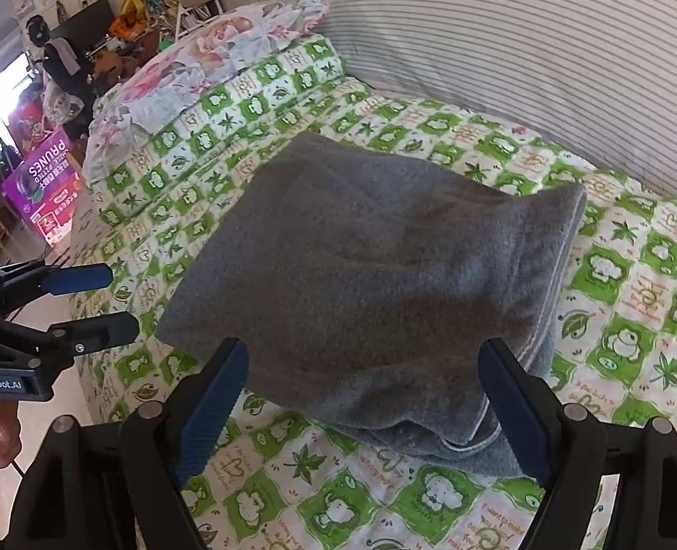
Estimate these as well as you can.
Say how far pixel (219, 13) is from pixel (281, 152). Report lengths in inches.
61.5 in.

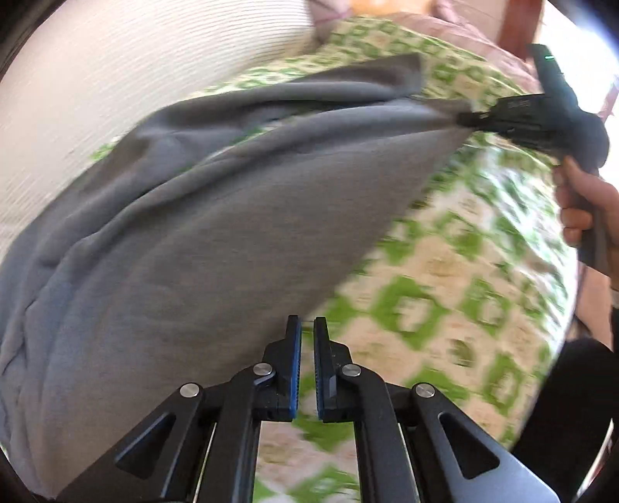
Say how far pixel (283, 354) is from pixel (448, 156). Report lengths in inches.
8.7 in.

